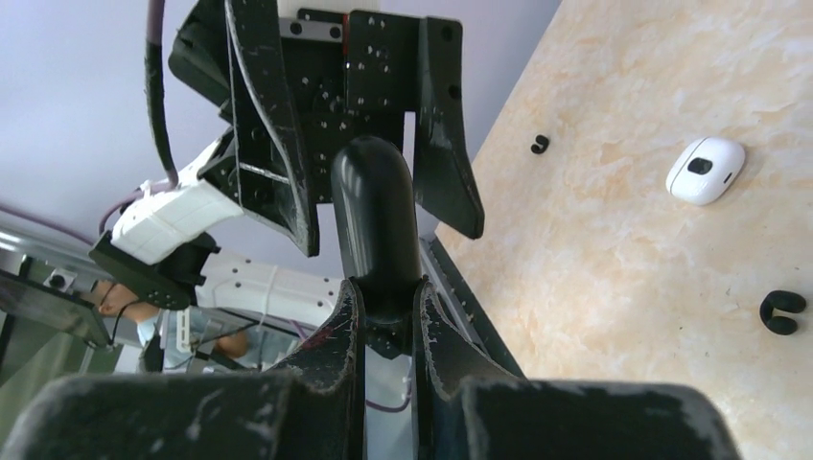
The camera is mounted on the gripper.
**Question:** whats the distance to the tiny black hooked earbud near (786, 301) from the gripper fingers
Give it in meters. Reply in plain English.
**Answer:** Straight-line range from the fingertips to the tiny black hooked earbud near (786, 301): 0.253m.

**Question:** What left-right shift would put the TCP in line with the white charging case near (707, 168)? Give it in meters. Answer in a sentence.
**Answer:** The sideways correction needed to align the end effector with the white charging case is 0.233m right.

**Question:** how far ahead of the gripper tips is the white charging case along its axis
Give it in meters. Answer in a sentence.
**Answer:** The approach-axis offset between the TCP and the white charging case is 0.158m.

